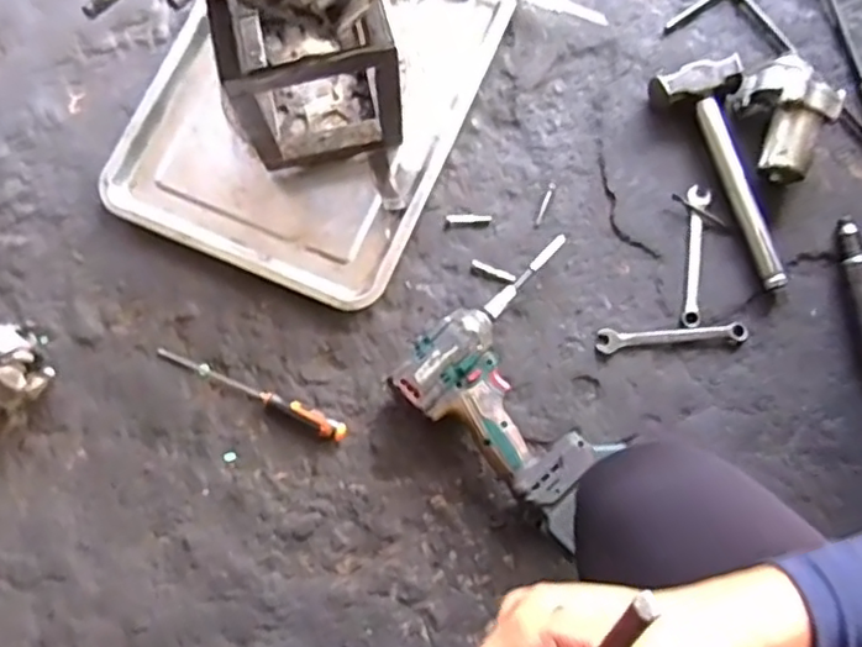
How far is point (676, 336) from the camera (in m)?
0.779
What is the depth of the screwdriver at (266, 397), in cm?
77.7
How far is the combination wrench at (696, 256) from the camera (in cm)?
79.8
